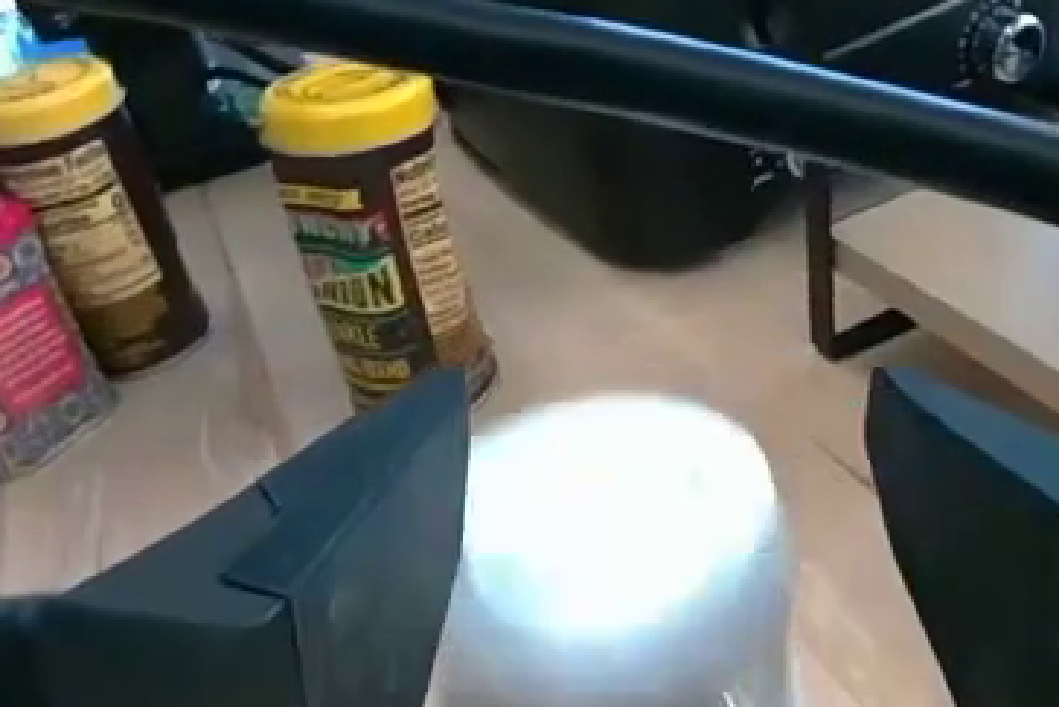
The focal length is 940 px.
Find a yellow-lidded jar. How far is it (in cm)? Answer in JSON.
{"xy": [344, 112], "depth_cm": 24.8}
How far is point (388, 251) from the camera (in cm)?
26.8
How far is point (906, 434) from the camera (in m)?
0.09
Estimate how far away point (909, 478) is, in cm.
9.4
